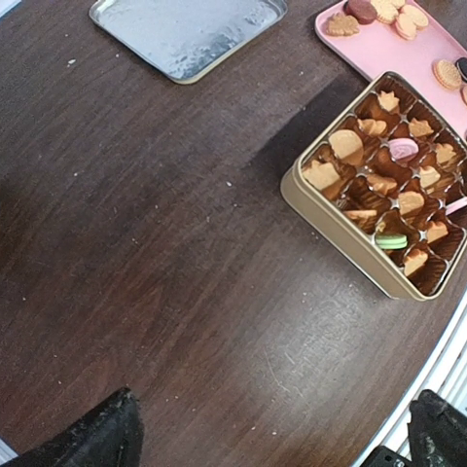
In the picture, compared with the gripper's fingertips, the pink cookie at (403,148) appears higher.
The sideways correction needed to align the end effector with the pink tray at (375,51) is 13.0 cm to the right.
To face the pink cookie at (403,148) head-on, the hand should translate 13.0 cm to the right and 4.8 cm up.
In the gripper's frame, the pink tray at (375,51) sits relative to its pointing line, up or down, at 16.6 cm up.
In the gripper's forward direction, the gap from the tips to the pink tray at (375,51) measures 37.6 cm.
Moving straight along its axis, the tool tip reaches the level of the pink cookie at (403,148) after 25.8 cm.
